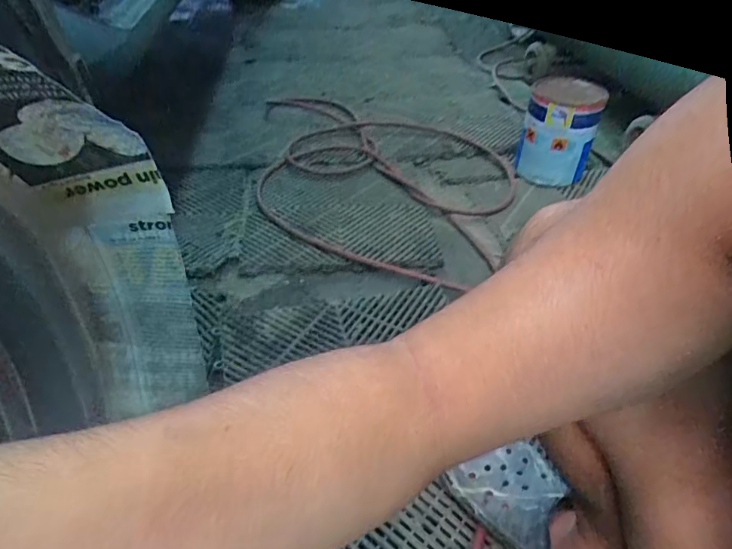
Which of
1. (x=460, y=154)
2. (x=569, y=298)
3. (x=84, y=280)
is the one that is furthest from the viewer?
(x=460, y=154)

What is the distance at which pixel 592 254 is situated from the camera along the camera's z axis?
0.789 ft

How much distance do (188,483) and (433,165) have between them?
3.685 ft

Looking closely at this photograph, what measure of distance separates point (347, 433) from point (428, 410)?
0.051 metres

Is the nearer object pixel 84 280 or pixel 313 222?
pixel 84 280

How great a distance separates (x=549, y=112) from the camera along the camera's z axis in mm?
1058

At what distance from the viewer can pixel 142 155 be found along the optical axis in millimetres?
283

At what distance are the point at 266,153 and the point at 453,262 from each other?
1.694ft

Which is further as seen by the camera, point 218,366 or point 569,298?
point 218,366

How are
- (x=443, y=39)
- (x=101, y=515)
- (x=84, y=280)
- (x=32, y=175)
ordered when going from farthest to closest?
1. (x=443, y=39)
2. (x=84, y=280)
3. (x=32, y=175)
4. (x=101, y=515)

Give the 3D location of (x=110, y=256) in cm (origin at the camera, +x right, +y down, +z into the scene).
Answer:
(-16.2, -1.2, 33.3)

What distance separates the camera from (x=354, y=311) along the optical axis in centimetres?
89.1

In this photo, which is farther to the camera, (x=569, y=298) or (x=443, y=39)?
(x=443, y=39)

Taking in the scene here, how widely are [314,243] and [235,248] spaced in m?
0.153

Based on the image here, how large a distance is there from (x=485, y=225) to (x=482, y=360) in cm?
86.2

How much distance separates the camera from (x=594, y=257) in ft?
0.787

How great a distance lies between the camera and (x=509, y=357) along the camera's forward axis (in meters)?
0.248

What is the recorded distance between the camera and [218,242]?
3.395 feet

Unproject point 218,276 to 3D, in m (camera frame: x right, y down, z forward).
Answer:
(-0.269, 0.003, 0.958)

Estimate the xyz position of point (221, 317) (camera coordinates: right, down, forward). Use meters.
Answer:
(-0.244, 0.072, 0.889)

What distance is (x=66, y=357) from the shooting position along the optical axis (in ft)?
1.195

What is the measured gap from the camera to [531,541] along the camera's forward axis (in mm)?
558

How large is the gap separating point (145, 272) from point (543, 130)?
37.11 inches
